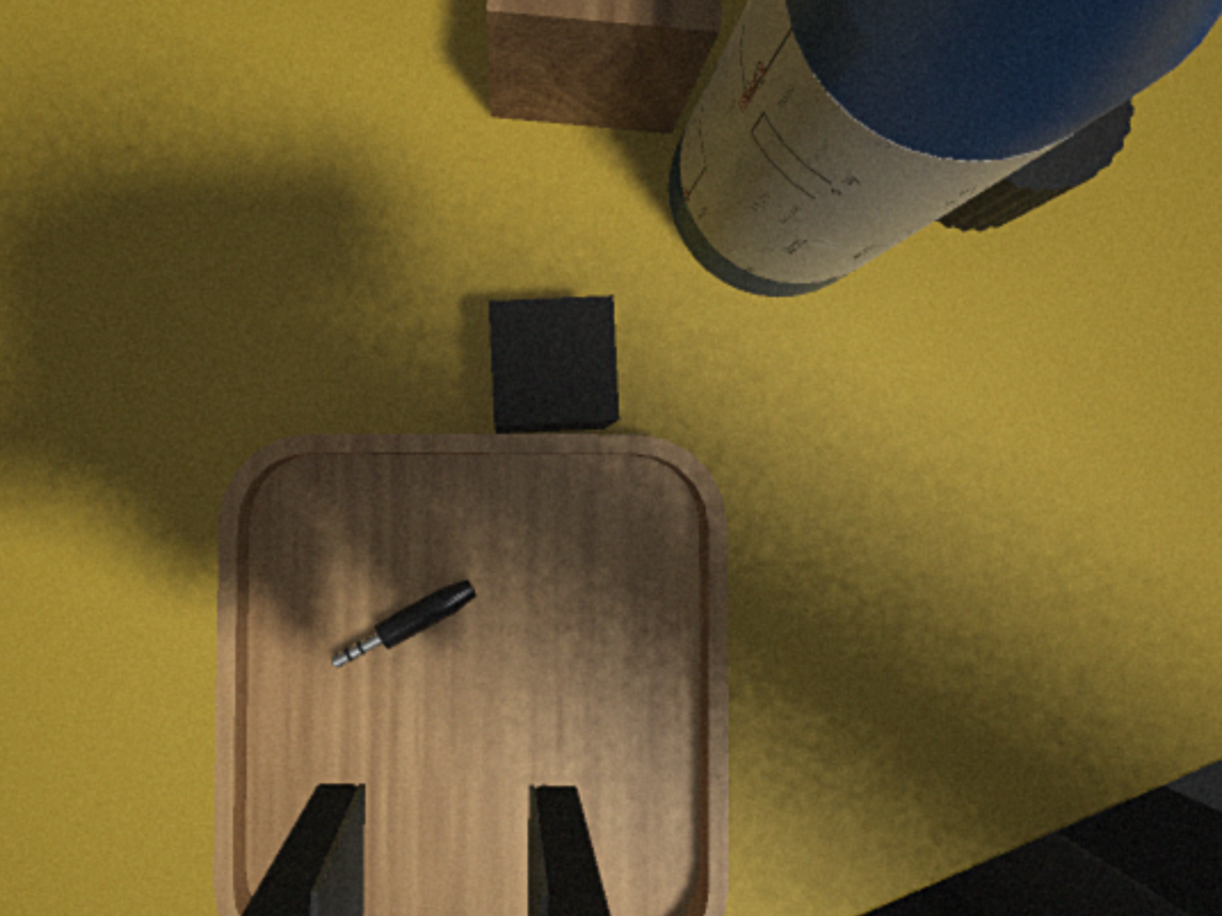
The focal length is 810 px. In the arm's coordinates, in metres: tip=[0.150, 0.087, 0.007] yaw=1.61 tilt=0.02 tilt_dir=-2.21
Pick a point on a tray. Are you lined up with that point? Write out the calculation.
Tray: pixel (480, 688)
Where the gripper would land: (472, 701)
Gap right in the image: about 0.002 m
Gap up in the image: about 0.004 m
Image right, in the arm's axes = (cos(yaw), sin(yaw)) = (cos(1.61), sin(1.61)) = (-0.039, 0.999)
Image up, in the arm's axes = (-sin(yaw), cos(yaw)) = (-0.999, -0.039)
Move = gap right * image right + gap up * image up = 0.002 * (-0.039, 0.999) + 0.004 * (-0.999, -0.039) = (-0.004, 0.002) m
Goal = tip + move = (0.150, 0.087) + (-0.004, 0.002) = (0.146, 0.089) m
Length of the move = sqrt((-0.004)^2 + 0.002^2) = 0.004 m
Lined up (within 0.02 m)? 0.004 < 0.02, so yes
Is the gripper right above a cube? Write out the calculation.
Cube: pixel (601, 17)
Where the gripper would land: (472, 701)
Gap right in the image: about 0.026 m
Gap up in the image: about 0.152 m
Image right, in the arm's axes = (cos(yaw), sin(yaw)) = (cos(1.61), sin(1.61)) = (-0.039, 0.999)
Image up, in the arm's axes = (-sin(yaw), cos(yaw)) = (-0.999, -0.039)
Move = gap right * image right + gap up * image up = 0.026 * (-0.039, 0.999) + 0.152 * (-0.999, -0.039) = (-0.153, 0.020) m
Goal = tip + move = (0.150, 0.087) + (-0.153, 0.020) = (-0.003, 0.107) m
Length of the move = sqrt((-0.153)^2 + 0.020^2) = 0.154 m
Lined up (within 0.02 m)? 0.154 >= 0.02, so no
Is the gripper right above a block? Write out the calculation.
Block: pixel (553, 364)
Where the gripper would land: (472, 701)
Gap right in the image: about 0.018 m
Gap up in the image: about 0.083 m
Image right, in the arm's axes = (cos(yaw), sin(yaw)) = (cos(1.61), sin(1.61)) = (-0.039, 0.999)
Image up, in the arm's axes = (-sin(yaw), cos(yaw)) = (-0.999, -0.039)
Move = gap right * image right + gap up * image up = 0.018 * (-0.039, 0.999) + 0.083 * (-0.999, -0.039) = (-0.084, 0.015) m
Goal = tip + move = (0.150, 0.087) + (-0.084, 0.015) = (0.066, 0.102) m
Length of the move = sqrt((-0.084)^2 + 0.015^2) = 0.085 m
Lined up (within 0.02 m)? 0.085 >= 0.02, so no
